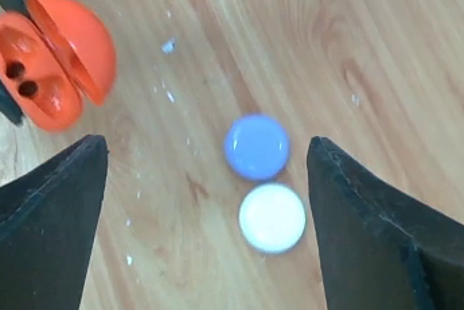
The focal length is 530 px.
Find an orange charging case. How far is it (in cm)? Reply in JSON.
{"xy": [51, 57], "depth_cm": 19.1}
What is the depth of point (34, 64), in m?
0.191
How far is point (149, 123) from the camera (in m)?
0.407
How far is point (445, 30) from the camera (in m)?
0.464
